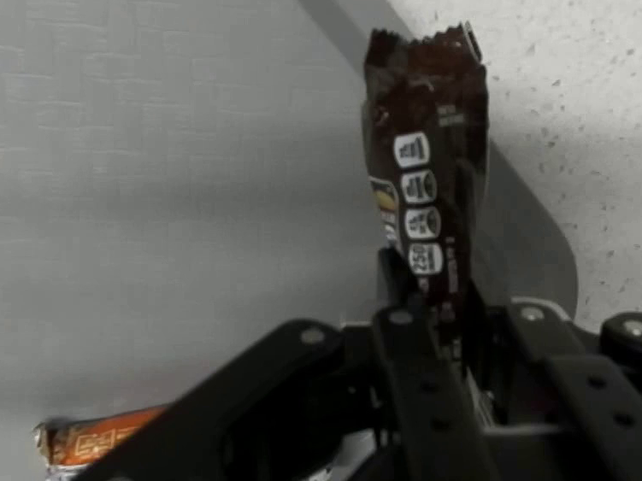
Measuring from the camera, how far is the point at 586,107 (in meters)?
0.229

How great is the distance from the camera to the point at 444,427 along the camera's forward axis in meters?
0.088

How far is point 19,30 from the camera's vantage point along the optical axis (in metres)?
0.190

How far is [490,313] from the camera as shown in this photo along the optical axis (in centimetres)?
13.3

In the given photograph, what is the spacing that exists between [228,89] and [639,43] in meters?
0.147

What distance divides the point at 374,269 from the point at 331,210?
1.21 inches

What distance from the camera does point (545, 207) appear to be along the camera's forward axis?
227mm

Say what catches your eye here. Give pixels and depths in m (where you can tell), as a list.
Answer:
- tray [149,263]: 0.228 m
- orange bar [102,438]
- brown bar [427,153]: 0.134 m

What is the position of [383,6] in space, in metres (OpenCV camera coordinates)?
(0.019, -0.071, 0.187)

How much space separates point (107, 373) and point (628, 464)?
207 mm

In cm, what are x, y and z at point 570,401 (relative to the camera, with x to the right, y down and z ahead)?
(3.7, 2.4, 9.3)

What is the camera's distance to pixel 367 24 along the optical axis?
189 millimetres

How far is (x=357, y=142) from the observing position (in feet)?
0.725

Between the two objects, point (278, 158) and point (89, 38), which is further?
point (278, 158)

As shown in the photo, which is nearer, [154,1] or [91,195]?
[154,1]

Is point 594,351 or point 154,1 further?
point 154,1

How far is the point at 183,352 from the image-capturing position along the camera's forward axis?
0.807ft

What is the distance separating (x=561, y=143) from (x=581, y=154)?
10mm
